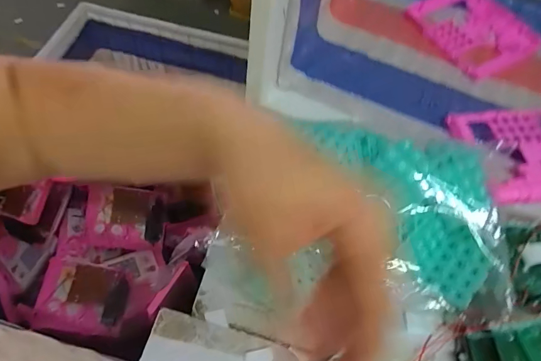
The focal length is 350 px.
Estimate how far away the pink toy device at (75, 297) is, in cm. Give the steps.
Opposite edges: (38, 292), (126, 310)
Real size ≈ 18.2 cm
Apparent size = √((126 − 38)² + (310 − 292)²) = 90 px
Depth = focal length × real size ÷ apparent size = 350 × 18.2 ÷ 90 = 70.8 cm
